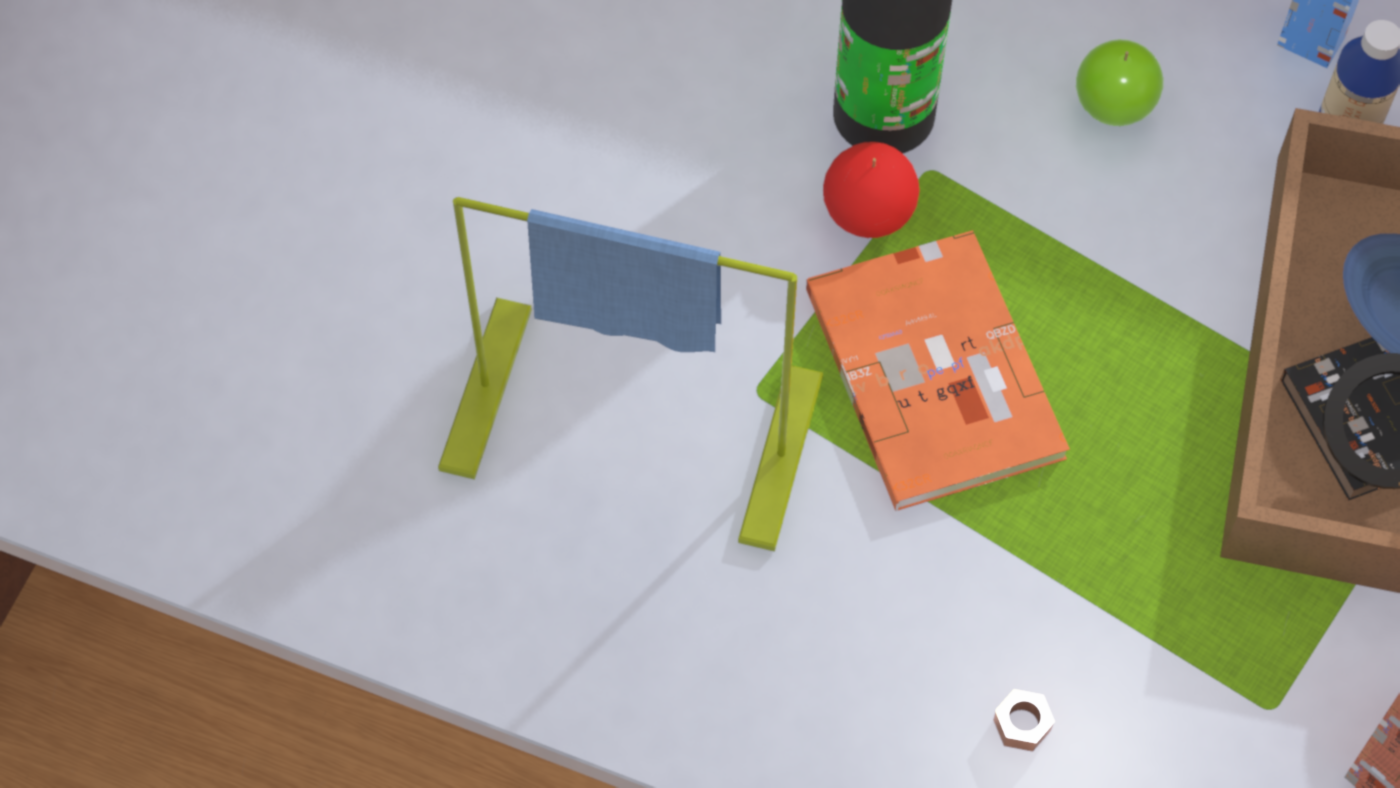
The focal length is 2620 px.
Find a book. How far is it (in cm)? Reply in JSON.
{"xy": [936, 370], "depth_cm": 210.3}
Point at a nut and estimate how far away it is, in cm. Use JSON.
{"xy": [1031, 706], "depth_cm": 197.6}
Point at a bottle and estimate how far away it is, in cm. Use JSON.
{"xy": [1366, 75], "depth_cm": 214.1}
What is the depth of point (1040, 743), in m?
1.98
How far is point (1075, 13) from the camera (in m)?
2.29
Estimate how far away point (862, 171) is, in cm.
212.7
